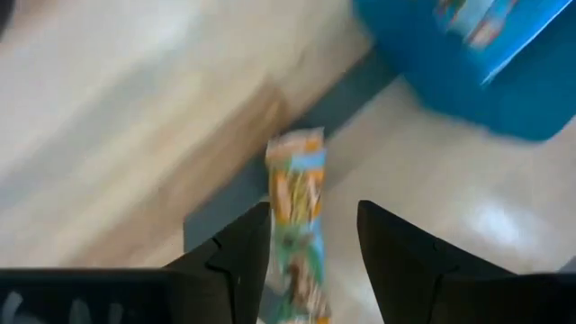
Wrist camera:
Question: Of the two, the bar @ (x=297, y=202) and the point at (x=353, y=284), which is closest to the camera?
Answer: bar @ (x=297, y=202)

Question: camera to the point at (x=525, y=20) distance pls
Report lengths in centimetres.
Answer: 18.1

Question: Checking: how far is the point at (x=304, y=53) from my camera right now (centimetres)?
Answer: 17.6

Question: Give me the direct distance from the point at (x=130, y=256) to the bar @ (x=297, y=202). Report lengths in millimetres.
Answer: 117

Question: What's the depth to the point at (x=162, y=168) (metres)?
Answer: 0.178

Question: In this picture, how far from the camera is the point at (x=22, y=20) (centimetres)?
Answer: 14.5

